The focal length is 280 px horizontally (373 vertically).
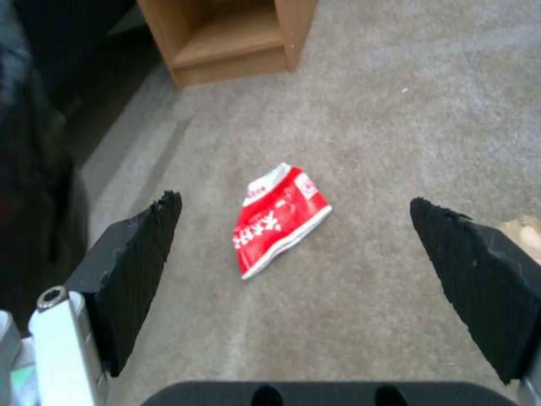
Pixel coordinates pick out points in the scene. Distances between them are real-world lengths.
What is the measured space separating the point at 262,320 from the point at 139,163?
0.502 metres

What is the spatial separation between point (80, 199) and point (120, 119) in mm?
766

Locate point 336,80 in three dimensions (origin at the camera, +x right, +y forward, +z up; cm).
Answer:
(14.6, 62.5, 21.2)

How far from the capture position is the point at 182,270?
48.3 cm

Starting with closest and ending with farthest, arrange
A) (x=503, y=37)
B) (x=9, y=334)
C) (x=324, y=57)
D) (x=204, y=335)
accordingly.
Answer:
(x=9, y=334), (x=204, y=335), (x=503, y=37), (x=324, y=57)

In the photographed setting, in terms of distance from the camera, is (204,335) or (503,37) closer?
(204,335)

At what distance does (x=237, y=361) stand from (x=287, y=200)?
0.196 meters

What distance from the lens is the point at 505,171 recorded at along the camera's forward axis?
0.387 metres

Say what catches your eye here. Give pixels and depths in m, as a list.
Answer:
- carpet (394, 112): 0.515 m

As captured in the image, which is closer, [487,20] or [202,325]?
[202,325]

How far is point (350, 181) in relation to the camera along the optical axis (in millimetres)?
465

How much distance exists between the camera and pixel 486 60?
0.508 m

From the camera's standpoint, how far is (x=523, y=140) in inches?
15.79

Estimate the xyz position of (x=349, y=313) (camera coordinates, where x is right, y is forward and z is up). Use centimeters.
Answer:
(10.0, 35.8, -10.7)

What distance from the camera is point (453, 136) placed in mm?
445

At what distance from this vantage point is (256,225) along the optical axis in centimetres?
44.3

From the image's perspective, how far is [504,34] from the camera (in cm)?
52.7

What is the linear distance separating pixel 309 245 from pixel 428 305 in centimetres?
16.8
